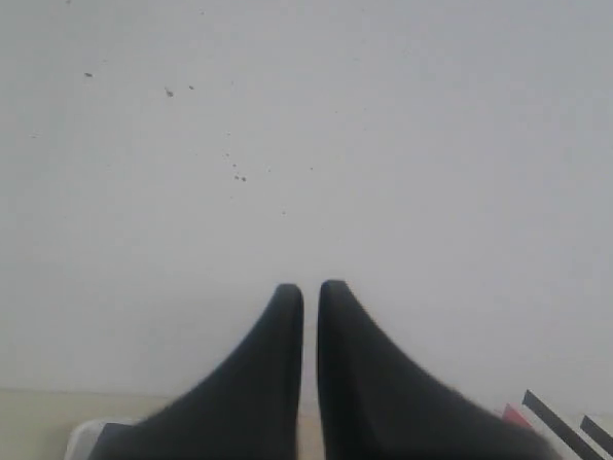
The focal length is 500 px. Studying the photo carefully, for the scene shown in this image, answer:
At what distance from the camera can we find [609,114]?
710 mm

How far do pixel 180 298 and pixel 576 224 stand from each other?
22.84 inches

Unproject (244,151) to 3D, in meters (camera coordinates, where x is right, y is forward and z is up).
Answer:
(-0.080, 0.644, 0.100)

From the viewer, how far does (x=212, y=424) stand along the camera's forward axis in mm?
61

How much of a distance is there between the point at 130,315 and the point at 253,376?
0.65 meters

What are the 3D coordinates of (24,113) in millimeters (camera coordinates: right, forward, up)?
(-328, 591, 135)

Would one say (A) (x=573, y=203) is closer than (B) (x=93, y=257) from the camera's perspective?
No

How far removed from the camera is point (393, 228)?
707 mm

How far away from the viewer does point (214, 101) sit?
2.037ft

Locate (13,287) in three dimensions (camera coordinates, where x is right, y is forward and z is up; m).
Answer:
(-0.366, 0.647, -0.071)

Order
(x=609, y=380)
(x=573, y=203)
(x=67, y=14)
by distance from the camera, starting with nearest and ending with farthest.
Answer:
(x=67, y=14), (x=573, y=203), (x=609, y=380)

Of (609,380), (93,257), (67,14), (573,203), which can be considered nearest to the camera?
(67,14)

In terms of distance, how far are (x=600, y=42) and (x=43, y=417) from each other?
868 mm

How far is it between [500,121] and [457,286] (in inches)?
9.57

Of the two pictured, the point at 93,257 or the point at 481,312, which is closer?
the point at 93,257

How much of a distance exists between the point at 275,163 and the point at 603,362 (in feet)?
2.07

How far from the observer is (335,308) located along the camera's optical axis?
3.99 inches

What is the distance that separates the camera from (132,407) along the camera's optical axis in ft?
2.28

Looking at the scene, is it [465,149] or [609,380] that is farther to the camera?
[609,380]

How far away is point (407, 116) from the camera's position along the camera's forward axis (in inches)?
26.18

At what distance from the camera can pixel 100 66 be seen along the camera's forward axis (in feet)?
1.93

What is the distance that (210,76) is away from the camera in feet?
2.01

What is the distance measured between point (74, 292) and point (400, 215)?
17.40 inches
